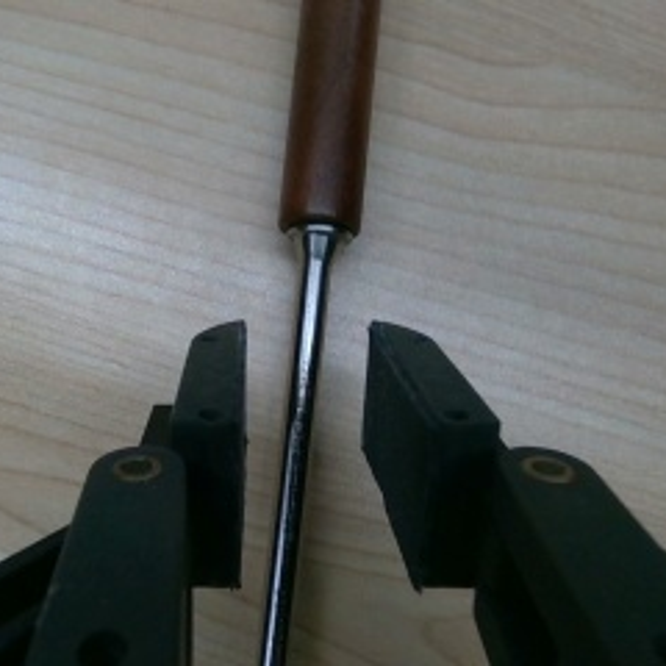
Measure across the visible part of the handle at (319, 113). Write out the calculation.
Real span ≈ 1.5 cm
Endpoints: (292, 111), (366, 118)
Apparent span = sqrt((366 - 292)^2 + (118 - 111)^2) = 74 px
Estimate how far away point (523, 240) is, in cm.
13.6
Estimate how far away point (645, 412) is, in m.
0.131
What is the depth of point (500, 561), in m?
0.069
